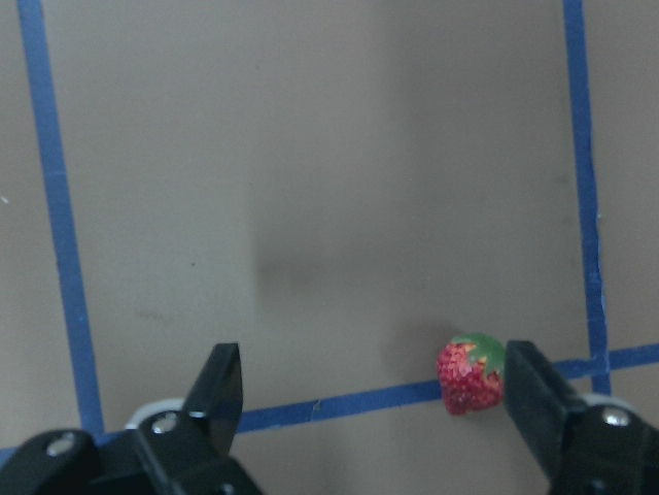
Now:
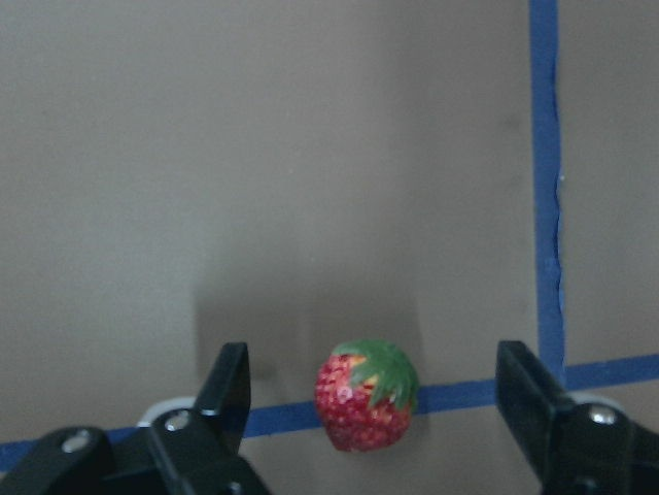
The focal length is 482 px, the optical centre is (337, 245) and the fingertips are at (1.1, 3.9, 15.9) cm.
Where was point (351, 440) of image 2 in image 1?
[470, 402]
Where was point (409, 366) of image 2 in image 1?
[500, 349]
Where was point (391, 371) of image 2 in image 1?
[495, 353]
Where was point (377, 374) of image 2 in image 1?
[486, 355]
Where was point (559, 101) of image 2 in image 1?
[594, 164]
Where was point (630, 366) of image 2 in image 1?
[655, 351]
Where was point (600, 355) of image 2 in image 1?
[634, 342]
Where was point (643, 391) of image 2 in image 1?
out of view
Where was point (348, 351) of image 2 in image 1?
[462, 340]
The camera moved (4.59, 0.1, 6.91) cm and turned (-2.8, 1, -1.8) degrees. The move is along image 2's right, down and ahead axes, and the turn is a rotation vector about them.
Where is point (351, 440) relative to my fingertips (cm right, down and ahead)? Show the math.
In image 1: (470, 402)
Lens distortion: small
With the camera's turn undone = (470, 402) rotated by (2.8, -1, 1.8) degrees = (455, 380)
Disparity in x = 455 - 351 = 104 px
Pixels from centre = 455 - 337 = 118 px
Depth = (focal length · move right - pixels from centre · move ahead) / disparity = (482 · 4.59 - 118 · 6.91) / 104 = (2212.38 - 815.38) / 104 = 1397 / 104 = 13.4 cm
Right of the camera = (x - centre x) · depth / focal length = (351 - 337) · 13.4 / 482 = 0.4 cm
Down from the camera = (y - centre y) · depth / focal length = (440 - 245) · 13.4 / 482 = 5.4 cm
From the fingertips = (right, down, depth) - fingertips = (0.4, 5.4, 13.4) - (1.1, 3.9, 15.9) = (-0.7, 1.5, -2.5) cm
Between the fingers? maybe
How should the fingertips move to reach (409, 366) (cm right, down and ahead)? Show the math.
In image 1: (500, 349)
Lens distortion: small
With the camera's turn undone = (500, 349) rotated by (2.8, -1, 1.8) degrees = (486, 329)
Disparity in x = 486 - 409 = 77 px
Pixels from centre = 486 - 337 = 149 px
Depth = (focal length · move right - pixels from centre · move ahead) / disparity = (482 · 4.59 - 149 · 6.91) / 77 = (2212.38 - 1029.59) / 77 = 1182.79 / 77 = 15.4 cm
Right of the camera = (x - centre x) · depth / focal length = (409 - 337) · 15.4 / 482 = 2.3 cm
Down from the camera = (y - centre y) · depth / focal length = (366 - 245) · 15.4 / 482 = 3.9 cm
From the fingertips = (right, down, depth) - fingertips = (2.3, 3.9, 15.4) - (1.1, 3.9, 15.9) = (1.2, 0.0, -0.5) cm
Between the fingers? yes
